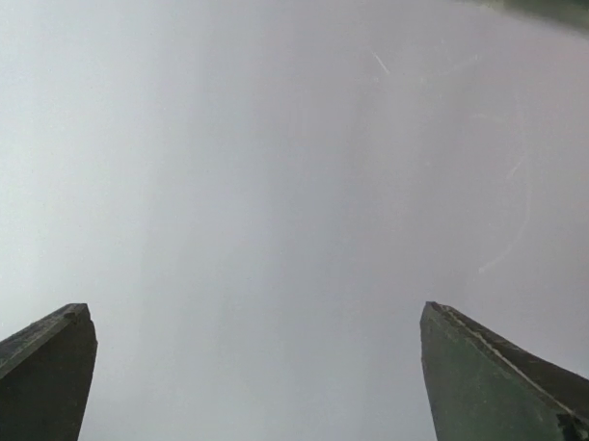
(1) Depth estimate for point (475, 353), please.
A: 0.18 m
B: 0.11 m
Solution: B: 0.11 m
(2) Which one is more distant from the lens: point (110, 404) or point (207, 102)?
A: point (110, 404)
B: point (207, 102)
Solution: A: point (110, 404)
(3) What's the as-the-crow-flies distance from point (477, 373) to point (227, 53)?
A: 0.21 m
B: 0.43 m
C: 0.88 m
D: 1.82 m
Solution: B: 0.43 m
